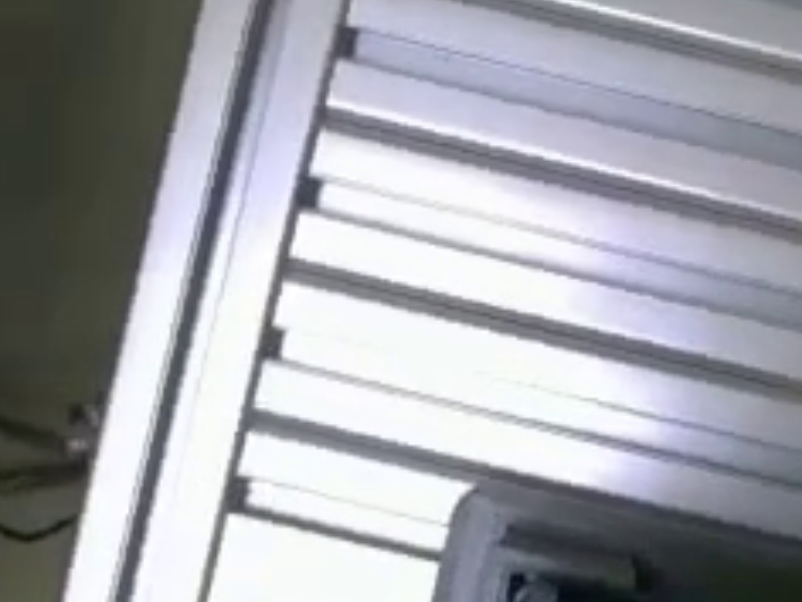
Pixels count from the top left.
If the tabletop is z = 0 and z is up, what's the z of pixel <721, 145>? ~0 millimetres
